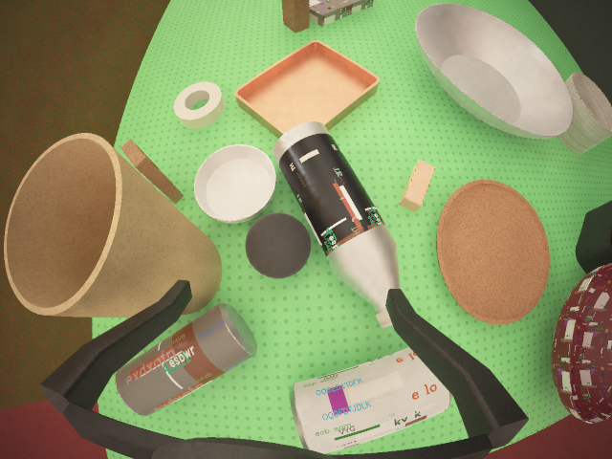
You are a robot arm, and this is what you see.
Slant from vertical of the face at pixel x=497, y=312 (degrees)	70
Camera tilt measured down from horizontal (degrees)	74
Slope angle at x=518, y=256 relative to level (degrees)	0
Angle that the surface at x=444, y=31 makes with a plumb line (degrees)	45
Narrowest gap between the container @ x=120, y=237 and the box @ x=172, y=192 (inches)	1.0
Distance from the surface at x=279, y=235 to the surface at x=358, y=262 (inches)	2.5
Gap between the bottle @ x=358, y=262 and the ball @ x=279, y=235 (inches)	0.2
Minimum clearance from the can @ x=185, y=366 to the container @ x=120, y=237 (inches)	0.4
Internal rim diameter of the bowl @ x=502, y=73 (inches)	9.7
